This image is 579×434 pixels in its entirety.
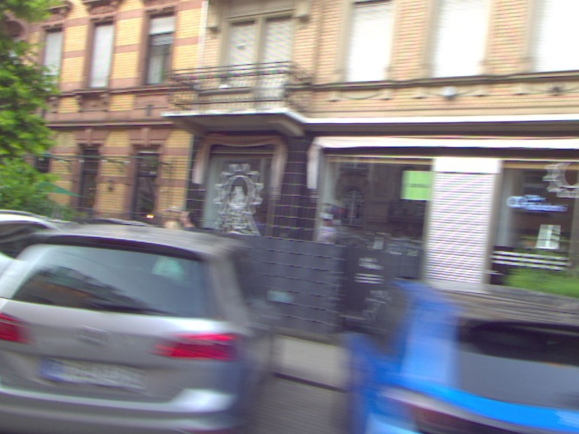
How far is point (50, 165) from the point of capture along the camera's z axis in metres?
19.4

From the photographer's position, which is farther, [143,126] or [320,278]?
[143,126]

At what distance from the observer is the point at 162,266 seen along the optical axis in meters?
3.67

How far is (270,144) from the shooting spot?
47.5 feet

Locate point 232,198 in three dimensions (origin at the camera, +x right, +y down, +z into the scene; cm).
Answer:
(-160, -48, 1708)

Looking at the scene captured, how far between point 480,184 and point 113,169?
35.5 ft

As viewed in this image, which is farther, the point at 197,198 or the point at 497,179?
the point at 197,198

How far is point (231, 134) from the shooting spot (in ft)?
50.3

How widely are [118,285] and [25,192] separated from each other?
11.1 meters

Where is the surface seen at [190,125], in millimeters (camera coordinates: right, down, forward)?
(-2467, -2171, 15389)

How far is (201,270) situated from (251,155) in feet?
37.2

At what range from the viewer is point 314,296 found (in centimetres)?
940

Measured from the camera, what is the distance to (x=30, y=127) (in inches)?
626

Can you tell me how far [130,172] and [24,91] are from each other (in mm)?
3440

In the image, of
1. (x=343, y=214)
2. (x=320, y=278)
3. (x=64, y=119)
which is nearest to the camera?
(x=320, y=278)

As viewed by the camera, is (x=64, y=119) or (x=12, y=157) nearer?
(x=12, y=157)

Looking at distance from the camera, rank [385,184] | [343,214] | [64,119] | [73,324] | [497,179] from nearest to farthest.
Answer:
[73,324] < [497,179] < [343,214] < [385,184] < [64,119]

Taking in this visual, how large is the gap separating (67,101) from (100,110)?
1586 millimetres

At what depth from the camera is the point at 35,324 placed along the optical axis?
3.42 m

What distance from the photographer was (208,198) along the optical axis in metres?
15.7

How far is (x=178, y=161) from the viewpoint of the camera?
54.1ft

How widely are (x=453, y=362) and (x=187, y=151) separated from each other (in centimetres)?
1447

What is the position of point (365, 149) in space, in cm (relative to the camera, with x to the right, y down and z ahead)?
(172, -143, 1339)
